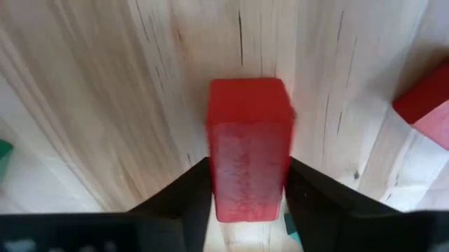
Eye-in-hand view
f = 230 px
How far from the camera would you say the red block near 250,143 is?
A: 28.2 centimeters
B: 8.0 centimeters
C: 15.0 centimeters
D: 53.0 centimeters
B
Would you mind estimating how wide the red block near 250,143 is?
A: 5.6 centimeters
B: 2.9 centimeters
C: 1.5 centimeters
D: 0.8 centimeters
B
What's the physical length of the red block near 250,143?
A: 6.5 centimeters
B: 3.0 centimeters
A
